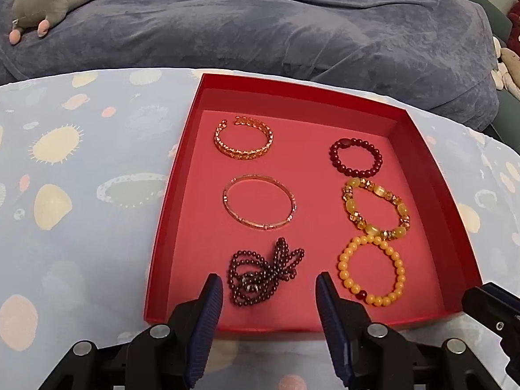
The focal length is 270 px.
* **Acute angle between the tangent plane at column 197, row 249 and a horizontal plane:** 0°
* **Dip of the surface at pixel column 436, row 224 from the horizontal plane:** 89°
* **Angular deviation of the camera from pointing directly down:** 38°
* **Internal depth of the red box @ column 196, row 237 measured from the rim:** 44 mm
